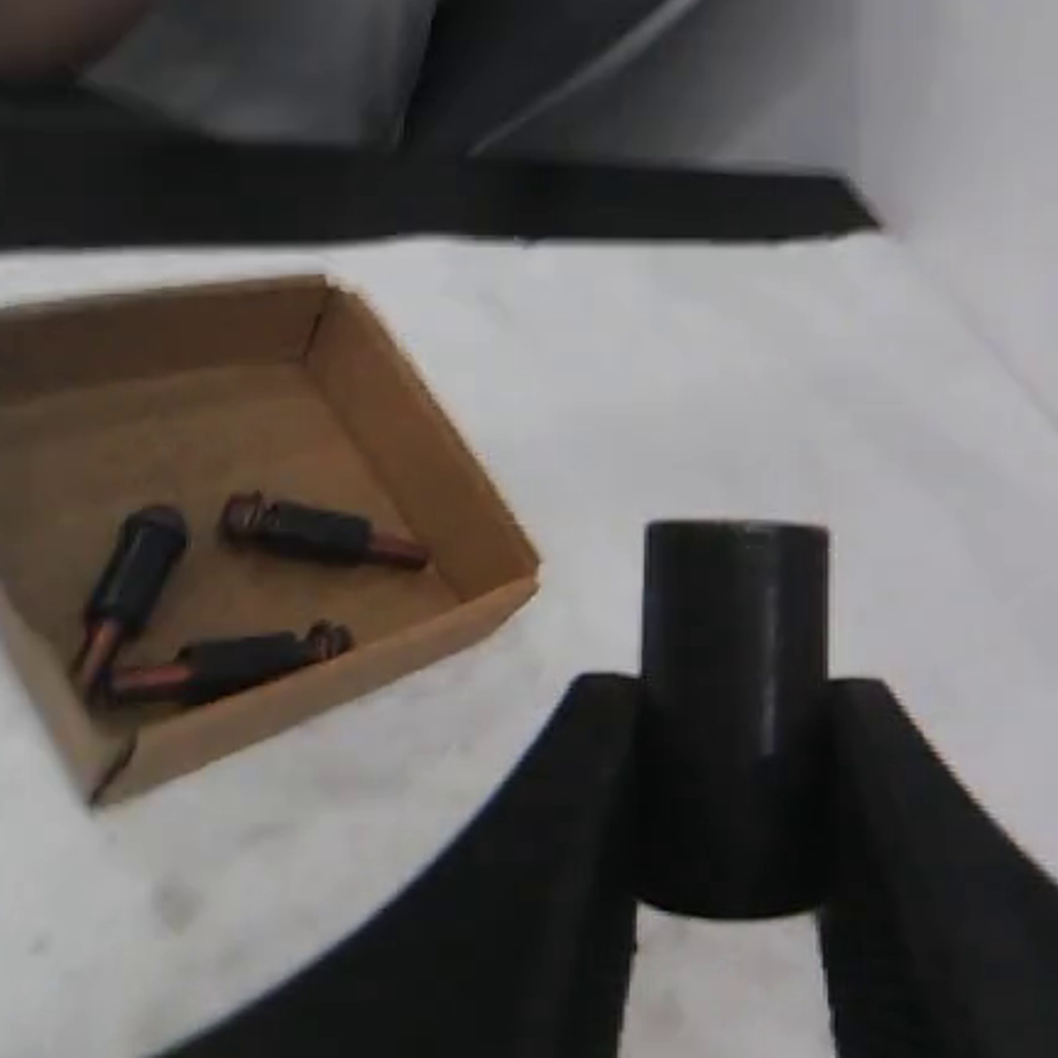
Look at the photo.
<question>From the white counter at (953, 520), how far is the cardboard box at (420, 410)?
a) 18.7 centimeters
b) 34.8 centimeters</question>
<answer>b</answer>
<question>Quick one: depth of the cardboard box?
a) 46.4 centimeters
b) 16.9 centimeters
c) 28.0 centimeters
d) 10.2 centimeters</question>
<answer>a</answer>
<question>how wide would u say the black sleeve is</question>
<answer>1.6 centimeters.</answer>
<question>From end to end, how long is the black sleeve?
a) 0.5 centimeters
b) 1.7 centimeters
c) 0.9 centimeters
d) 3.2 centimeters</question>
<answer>d</answer>
